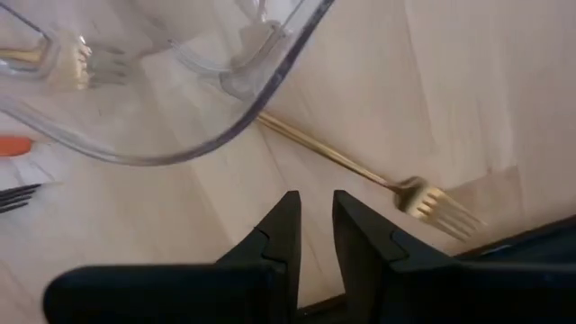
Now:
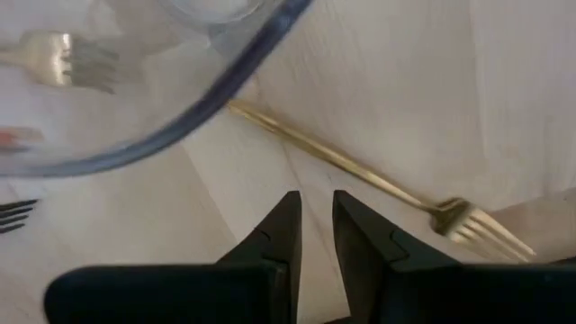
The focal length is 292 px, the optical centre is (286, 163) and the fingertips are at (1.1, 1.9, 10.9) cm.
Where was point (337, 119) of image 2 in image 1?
[307, 108]
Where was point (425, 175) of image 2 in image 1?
[385, 158]
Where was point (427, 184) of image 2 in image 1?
[388, 164]
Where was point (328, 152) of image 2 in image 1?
[298, 135]
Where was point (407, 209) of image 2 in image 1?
[372, 187]
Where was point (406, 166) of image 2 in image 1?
[368, 147]
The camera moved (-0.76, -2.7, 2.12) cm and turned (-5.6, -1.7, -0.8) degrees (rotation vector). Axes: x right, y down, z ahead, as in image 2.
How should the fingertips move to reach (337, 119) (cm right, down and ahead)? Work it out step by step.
Same point in image 1: (307, 108)
Lens distortion: small
Corrected for the turn = (307, 108) rotated by (5.6, 1.7, 0.8) degrees = (317, 78)
Parallax in y = 78 - 119 = -41 px
Pixels from centre = 78 - 163 = -85 px
Depth = (focal length · move down - pixels from centre · move ahead) / parallax = (292 · (-2.7) - (-85) · 2.12) / (-41) = (-788.4 - (-180.2)) / (-41) = -608.2 / (-41) = 14.8 cm
Right of the camera = (x - centre x) · depth / focal length = (337 - 286) · 14.8 / 292 = 2.6 cm
Down from the camera = (y - centre y) · depth / focal length = (119 - 163) · 14.8 / 292 = -2.2 cm
Offset = (right, down, depth) - fingertips = (2.6, -2.2, 14.8) - (1.1, 1.9, 10.9) = (1.5, -4.1, 3.9) cm
Between the fingers? no
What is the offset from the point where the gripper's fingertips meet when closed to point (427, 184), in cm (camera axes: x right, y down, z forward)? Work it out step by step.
Same point in image 1: (388, 164)
Lens distortion: small
Corrected for the turn = (388, 164) rotated by (5.6, 1.7, 0.8) degrees = (398, 137)
Parallax in y = 137 - 184 = -47 px
Pixels from centre = 137 - 163 = -26 px
Depth = (focal length · move down - pixels from centre · move ahead) / parallax = (292 · (-2.7) - (-26) · 2.12) / (-47) = (-788.4 - (-55.12)) / (-47) = -733.28 / (-47) = 15.6 cm
Right of the camera = (x - centre x) · depth / focal length = (427 - 286) · 15.6 / 292 = 7.5 cm
Down from the camera = (y - centre y) · depth / focal length = (184 - 163) · 15.6 / 292 = 1.1 cm
Offset = (right, down, depth) - fingertips = (7.5, 1.1, 15.6) - (1.1, 1.9, 10.9) = (6.4, -0.8, 4.7) cm
Between the fingers? no
